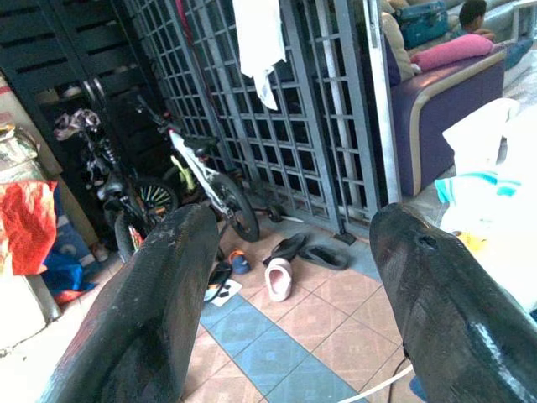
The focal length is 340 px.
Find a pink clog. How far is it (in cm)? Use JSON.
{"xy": [278, 279], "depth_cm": 131.7}
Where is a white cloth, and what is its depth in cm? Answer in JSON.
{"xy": [258, 39], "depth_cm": 121.9}
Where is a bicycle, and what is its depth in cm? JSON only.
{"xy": [200, 179], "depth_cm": 176.3}
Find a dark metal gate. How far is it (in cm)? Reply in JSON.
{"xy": [277, 109], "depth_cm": 145.0}
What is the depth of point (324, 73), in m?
1.199
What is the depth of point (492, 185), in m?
0.286
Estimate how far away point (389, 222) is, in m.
0.090
